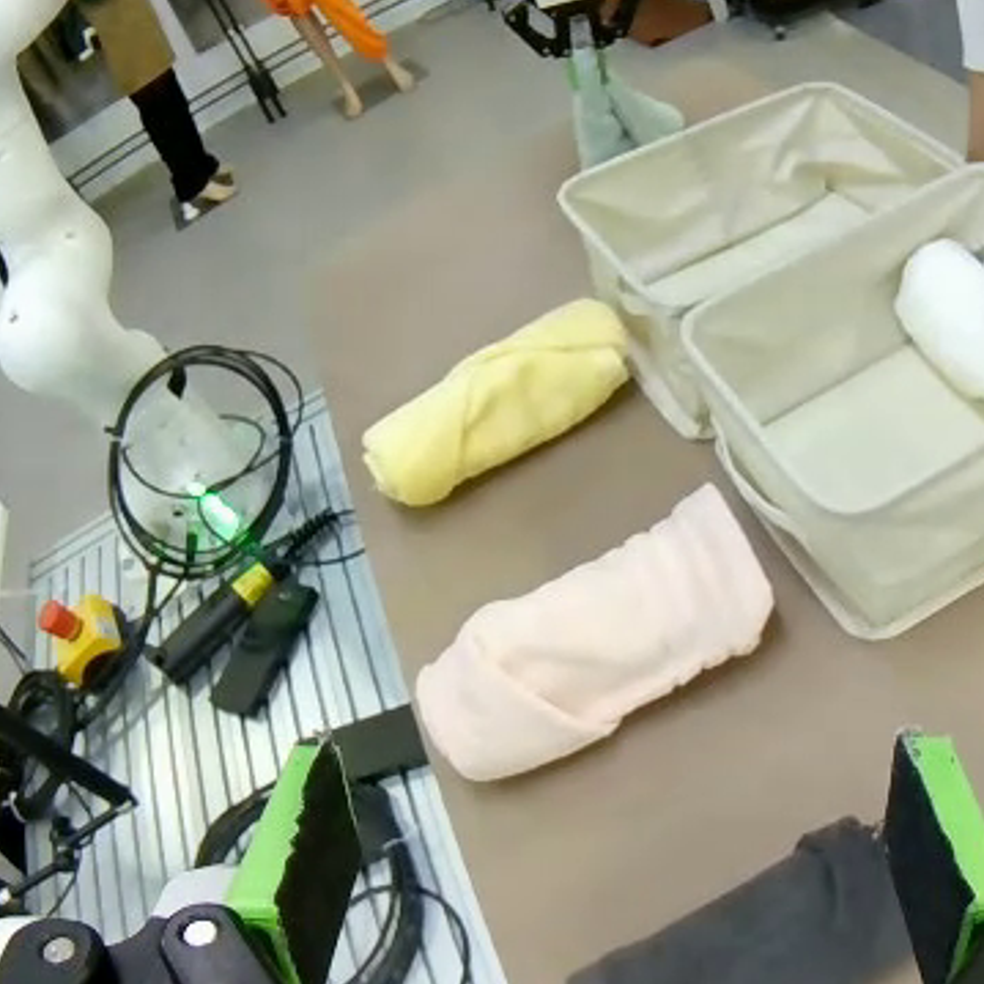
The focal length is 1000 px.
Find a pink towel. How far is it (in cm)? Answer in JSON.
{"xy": [538, 678], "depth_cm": 59.5}
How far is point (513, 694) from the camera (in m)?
0.587
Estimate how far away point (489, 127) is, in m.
3.146
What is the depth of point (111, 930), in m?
0.790
